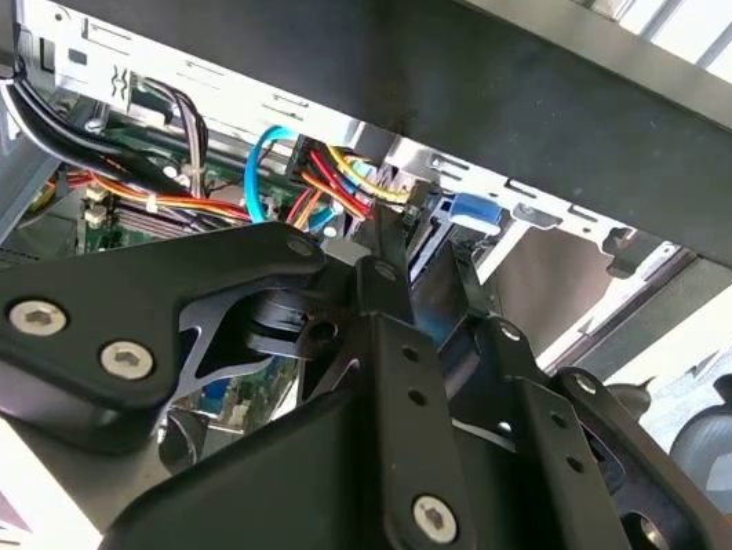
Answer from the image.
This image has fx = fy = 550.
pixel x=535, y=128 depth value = 5in
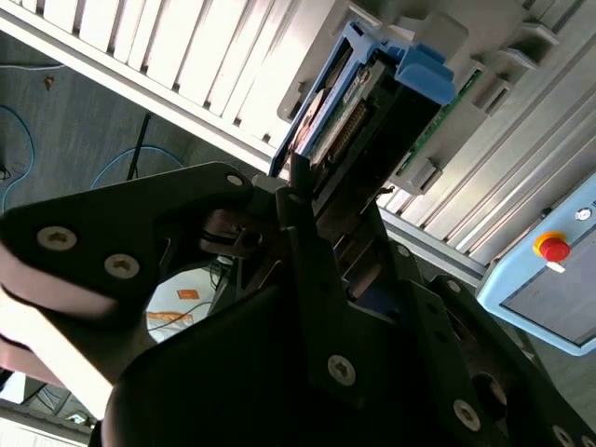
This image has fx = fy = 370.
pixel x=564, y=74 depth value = 15in
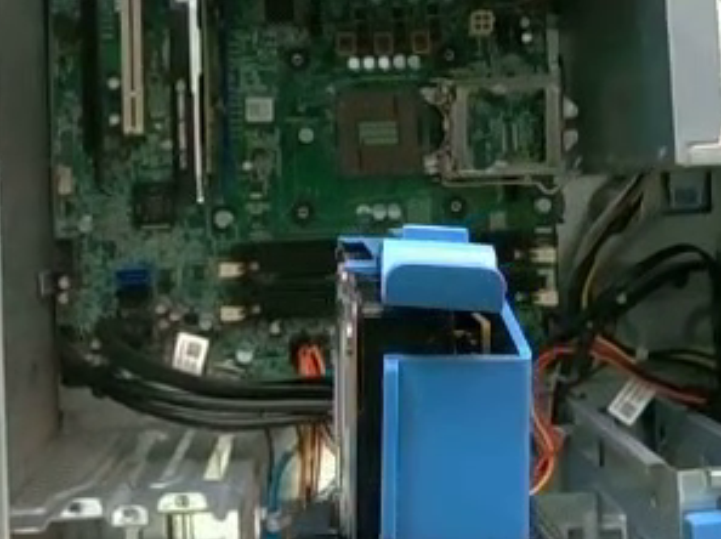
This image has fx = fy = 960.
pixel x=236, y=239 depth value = 18in
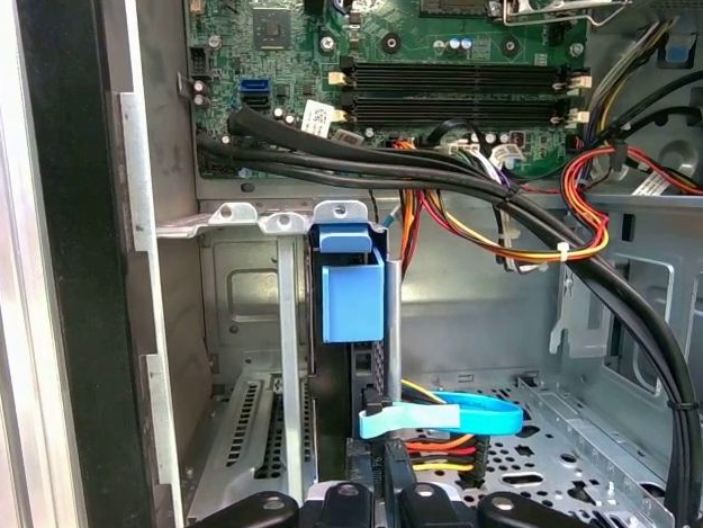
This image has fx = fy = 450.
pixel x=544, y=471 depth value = 9in
